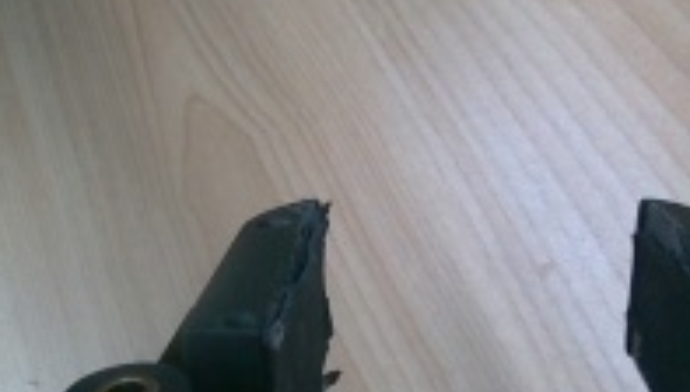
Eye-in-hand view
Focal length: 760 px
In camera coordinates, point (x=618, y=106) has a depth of 0.19 m.
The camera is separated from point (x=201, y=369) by 0.07 m.
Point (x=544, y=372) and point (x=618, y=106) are 0.07 m apart.
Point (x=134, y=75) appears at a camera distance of 0.23 m.
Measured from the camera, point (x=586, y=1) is 0.21 m away.
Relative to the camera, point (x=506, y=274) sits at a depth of 0.18 m.
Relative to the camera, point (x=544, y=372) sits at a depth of 0.17 m.
